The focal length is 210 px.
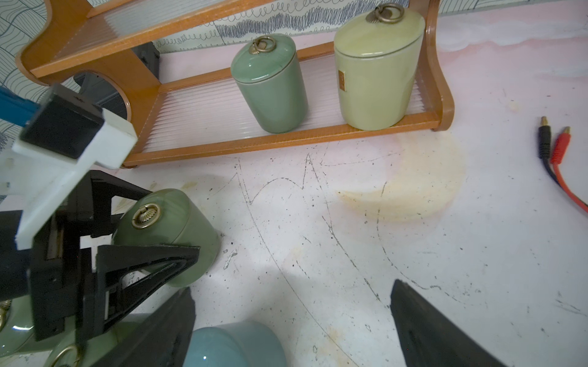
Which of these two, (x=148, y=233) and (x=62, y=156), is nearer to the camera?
(x=62, y=156)

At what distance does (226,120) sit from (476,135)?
0.343 meters

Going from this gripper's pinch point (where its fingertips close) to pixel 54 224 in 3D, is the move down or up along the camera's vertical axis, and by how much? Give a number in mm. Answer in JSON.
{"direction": "up", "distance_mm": 21}

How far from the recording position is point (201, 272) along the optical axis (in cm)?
22.4

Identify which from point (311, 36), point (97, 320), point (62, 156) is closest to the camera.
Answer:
point (62, 156)

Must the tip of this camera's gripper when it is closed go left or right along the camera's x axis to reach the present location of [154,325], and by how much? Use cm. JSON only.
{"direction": "left", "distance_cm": 4.9}

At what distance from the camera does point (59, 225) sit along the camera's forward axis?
5.72 inches

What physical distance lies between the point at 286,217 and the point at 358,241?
8.5cm

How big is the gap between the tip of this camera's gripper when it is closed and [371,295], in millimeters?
132

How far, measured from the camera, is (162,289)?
0.827ft

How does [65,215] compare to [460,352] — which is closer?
[460,352]

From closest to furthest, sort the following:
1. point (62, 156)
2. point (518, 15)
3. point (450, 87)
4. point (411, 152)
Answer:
point (62, 156) → point (411, 152) → point (450, 87) → point (518, 15)

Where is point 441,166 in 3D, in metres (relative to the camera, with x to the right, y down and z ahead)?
(0.166, -0.013, 0.227)

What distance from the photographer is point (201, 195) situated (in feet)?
0.991

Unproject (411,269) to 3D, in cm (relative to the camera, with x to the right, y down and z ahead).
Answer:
(11.3, 7.9, 19.3)

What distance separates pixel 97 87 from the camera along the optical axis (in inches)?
16.43

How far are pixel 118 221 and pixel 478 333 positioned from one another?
1.129ft

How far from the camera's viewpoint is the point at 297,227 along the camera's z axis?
24.1 cm

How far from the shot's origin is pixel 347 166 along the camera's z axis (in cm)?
25.9

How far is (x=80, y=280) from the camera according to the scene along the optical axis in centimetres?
14.3

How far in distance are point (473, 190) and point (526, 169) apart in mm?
53

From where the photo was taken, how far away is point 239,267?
238mm

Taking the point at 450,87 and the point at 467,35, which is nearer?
the point at 450,87

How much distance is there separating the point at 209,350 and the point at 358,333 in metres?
0.125

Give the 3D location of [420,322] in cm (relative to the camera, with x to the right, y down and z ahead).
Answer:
(4.6, 4.8, 7.4)

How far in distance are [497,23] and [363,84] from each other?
274 millimetres

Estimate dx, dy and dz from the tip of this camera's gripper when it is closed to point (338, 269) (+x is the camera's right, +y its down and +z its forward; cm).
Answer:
(4.8, 3.5, 11.4)
